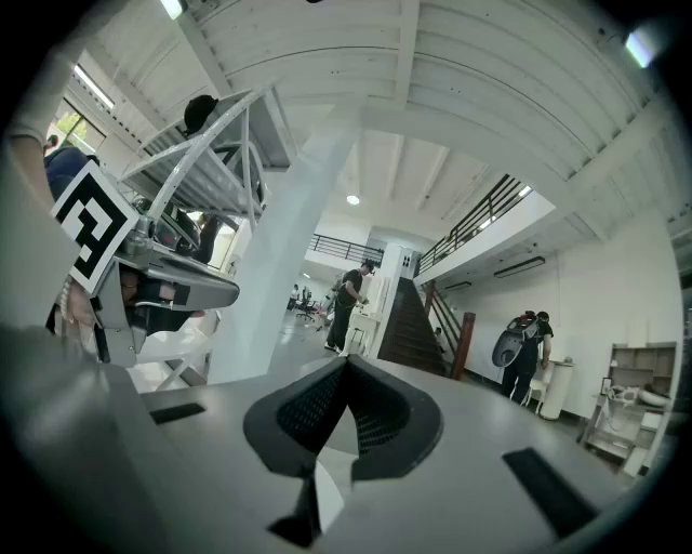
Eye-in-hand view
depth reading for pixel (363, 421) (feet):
0.3
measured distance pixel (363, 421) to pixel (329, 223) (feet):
20.9
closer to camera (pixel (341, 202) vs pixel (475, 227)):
pixel (475, 227)
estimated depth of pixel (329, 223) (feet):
19.8
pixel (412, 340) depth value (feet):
9.8
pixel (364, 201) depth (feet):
18.5
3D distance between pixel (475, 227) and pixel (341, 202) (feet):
14.5
